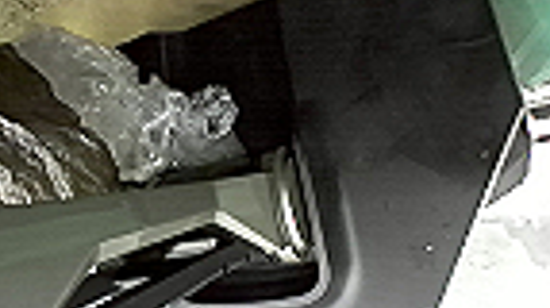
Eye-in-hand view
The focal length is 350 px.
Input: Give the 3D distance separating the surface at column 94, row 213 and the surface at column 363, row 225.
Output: 29.5 cm
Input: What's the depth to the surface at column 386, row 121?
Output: 39.6 cm
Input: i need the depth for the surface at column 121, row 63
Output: 38.3 cm
